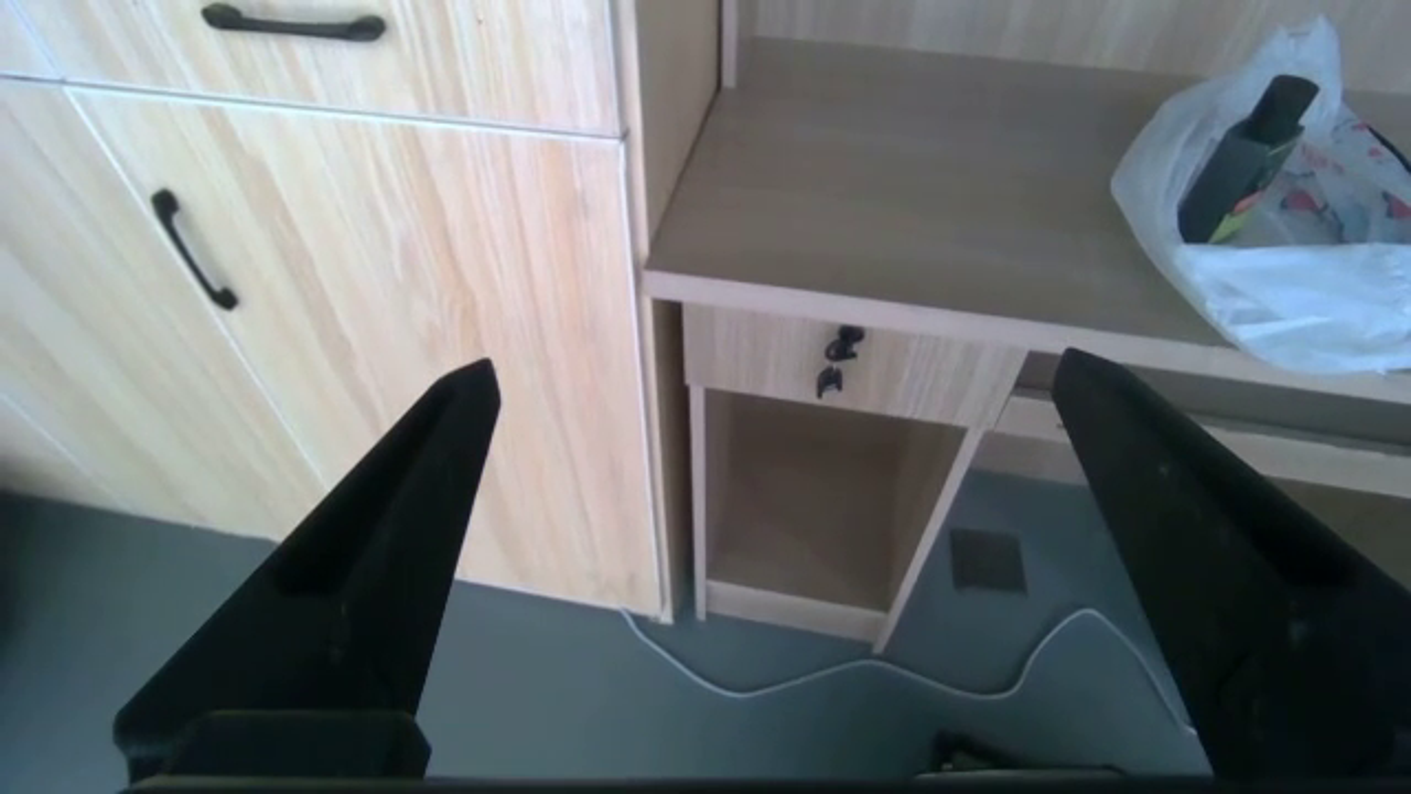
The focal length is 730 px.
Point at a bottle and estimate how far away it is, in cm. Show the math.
Location: (1237, 175)
Opposite edges: (1219, 141), (1272, 177)
Size in the image = sqrt((1272 - 1219)**2 + (177 - 141)**2) = 64 px
Actual size ~ 5.1 cm
Depth = focal length * actual size / size in the image = 730 * 5.1 / 64 = 58.2 cm
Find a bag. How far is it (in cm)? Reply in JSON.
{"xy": [1301, 290], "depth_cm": 46.9}
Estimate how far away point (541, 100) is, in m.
0.487
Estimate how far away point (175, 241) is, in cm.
61.0
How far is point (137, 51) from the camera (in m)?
0.514
